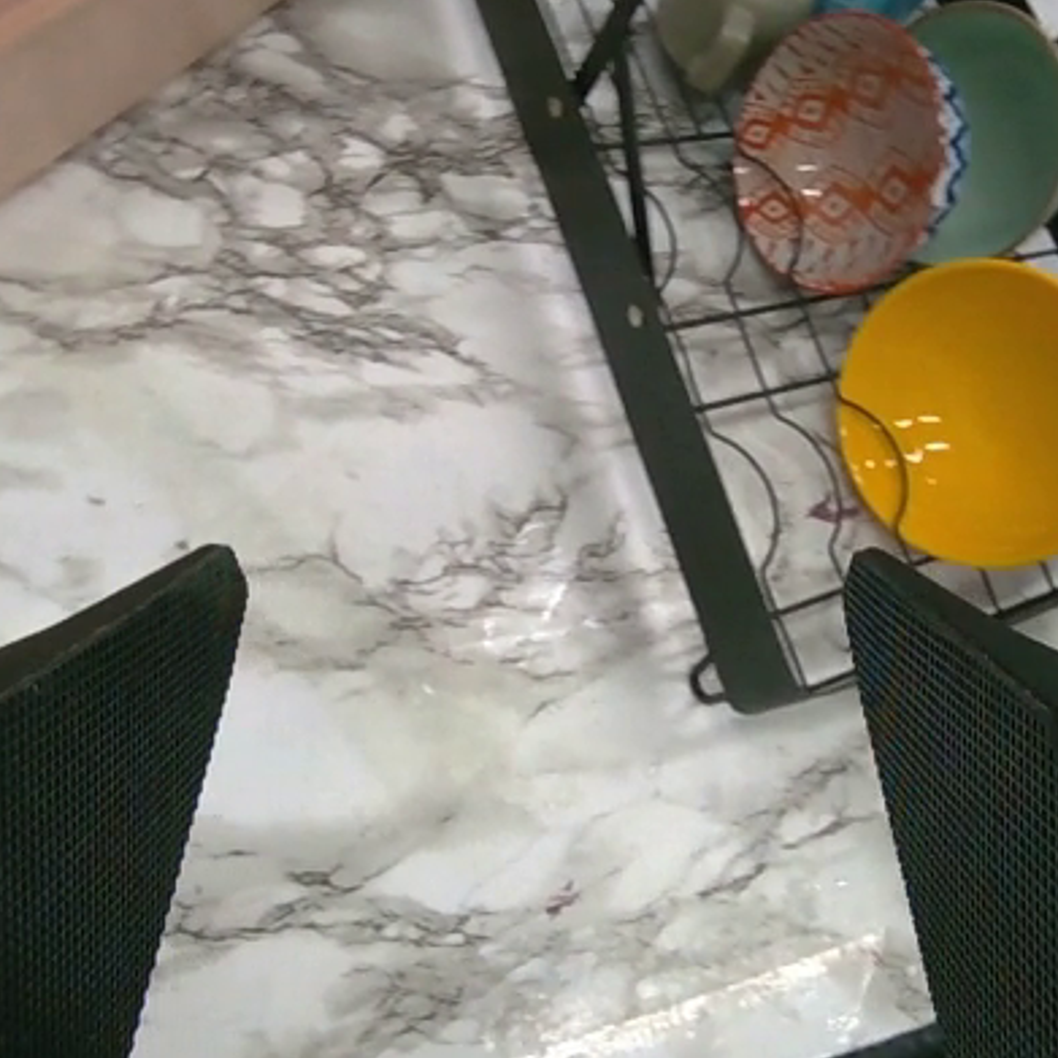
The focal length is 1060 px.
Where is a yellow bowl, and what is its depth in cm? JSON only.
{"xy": [999, 382], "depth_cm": 43.2}
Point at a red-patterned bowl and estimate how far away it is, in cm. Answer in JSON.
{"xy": [837, 152], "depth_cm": 49.1}
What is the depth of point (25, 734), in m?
0.092
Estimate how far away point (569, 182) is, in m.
0.429
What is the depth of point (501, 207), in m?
0.469
